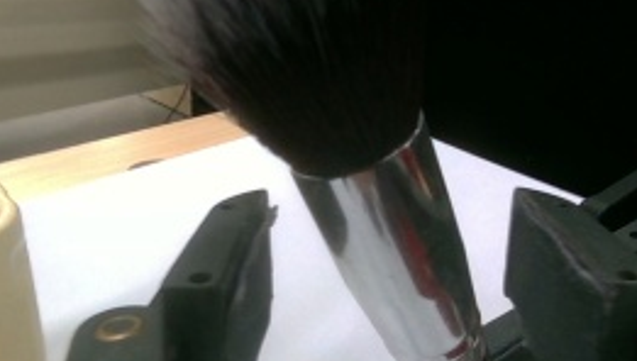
**Which is the closer of the two, the surface at 32,50 or the surface at 403,262?
(A) the surface at 403,262
(B) the surface at 32,50**
A

**How far is the surface at 472,198 from me, looking through this camera?
(A) 292 mm
(B) 449 mm**
B

**Camera-to-surface at 154,174 range?
(A) 414 mm
(B) 1804 mm
(C) 198 mm
(D) 864 mm**
A

**What's the distance from my viewpoint to the surface at 464,35?
(A) 307 mm
(B) 975 mm
(C) 547 mm**
B

**Could you estimate how far the surface at 167,152 is from the camera?
(A) 715 mm
(B) 489 mm**
B

